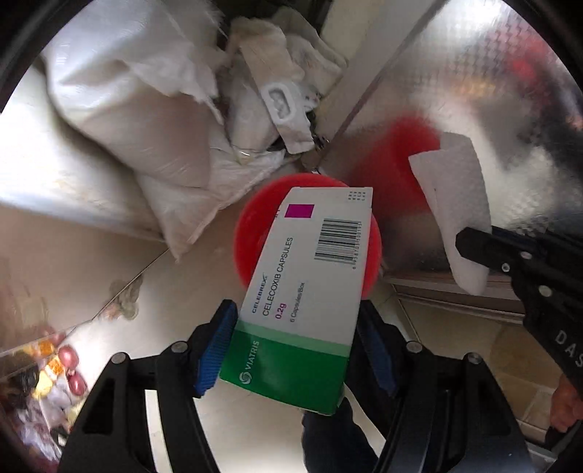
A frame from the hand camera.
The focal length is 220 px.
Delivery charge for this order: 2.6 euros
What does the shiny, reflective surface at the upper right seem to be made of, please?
Polished metal
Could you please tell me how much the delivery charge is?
The delivery charge is 2.6 euros.
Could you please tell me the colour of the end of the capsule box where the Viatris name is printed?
That end of the box is green.
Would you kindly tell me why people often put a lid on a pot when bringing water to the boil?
A lid keeps the heat in, so the water boils sooner and less energy is used.
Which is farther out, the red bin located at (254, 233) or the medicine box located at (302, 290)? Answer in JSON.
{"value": "red bin"}
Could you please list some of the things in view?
In view are a box of capsules, black gripper parts, a round red object, pale plastic-looking bags and a shiny panel.
